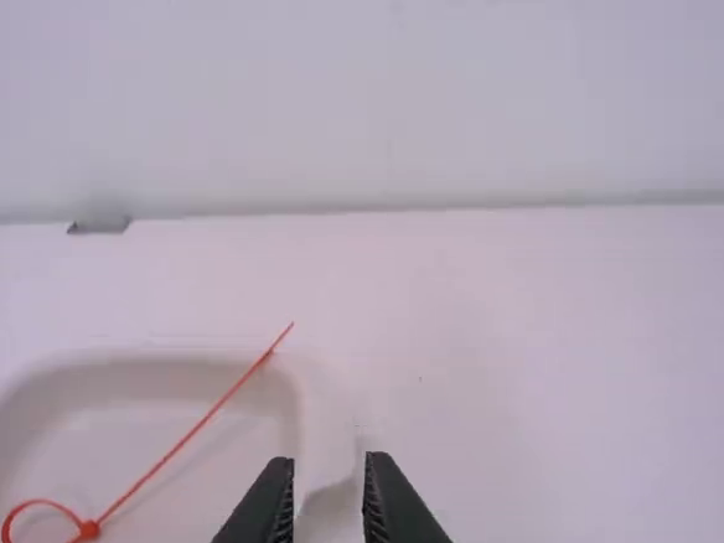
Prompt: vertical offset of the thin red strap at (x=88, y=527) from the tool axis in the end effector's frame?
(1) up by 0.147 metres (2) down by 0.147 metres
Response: 2

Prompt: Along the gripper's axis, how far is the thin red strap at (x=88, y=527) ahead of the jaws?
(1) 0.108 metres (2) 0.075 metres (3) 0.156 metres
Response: 1

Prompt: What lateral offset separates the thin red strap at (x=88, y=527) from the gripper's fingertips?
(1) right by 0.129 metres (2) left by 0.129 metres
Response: 2

